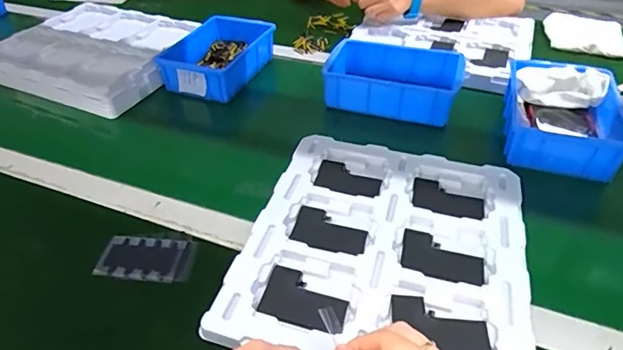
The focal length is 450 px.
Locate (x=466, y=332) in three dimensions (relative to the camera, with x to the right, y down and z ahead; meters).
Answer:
(0.132, 0.135, 0.403)

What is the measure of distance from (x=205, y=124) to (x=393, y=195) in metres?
0.360

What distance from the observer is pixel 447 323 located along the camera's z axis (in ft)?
1.347

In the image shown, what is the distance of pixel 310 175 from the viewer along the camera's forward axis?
56.2 centimetres

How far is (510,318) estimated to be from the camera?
1.349 ft

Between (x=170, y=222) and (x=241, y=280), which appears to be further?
(x=170, y=222)

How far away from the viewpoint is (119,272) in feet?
1.538

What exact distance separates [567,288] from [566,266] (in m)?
0.058

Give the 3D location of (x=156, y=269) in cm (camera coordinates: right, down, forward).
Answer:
(-16.1, 9.8, 46.7)

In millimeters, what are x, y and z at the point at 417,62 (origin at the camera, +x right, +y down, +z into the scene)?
(170, -183, 737)

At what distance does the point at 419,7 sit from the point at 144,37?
21.35 inches

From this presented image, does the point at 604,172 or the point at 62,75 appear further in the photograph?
the point at 62,75

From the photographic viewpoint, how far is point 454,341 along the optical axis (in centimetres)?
39.5

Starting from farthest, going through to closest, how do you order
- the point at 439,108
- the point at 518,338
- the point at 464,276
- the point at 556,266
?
the point at 556,266 > the point at 439,108 > the point at 464,276 > the point at 518,338

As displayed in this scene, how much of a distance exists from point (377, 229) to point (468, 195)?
0.131 metres

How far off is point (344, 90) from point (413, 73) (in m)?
0.138

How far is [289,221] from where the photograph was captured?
506 millimetres

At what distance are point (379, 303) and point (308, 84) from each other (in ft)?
1.654

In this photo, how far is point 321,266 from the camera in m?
0.458

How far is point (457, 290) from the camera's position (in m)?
0.435

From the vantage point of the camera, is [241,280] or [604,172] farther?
[604,172]

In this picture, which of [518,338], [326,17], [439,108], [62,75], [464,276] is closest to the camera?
[518,338]

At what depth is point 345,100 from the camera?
27.22 inches
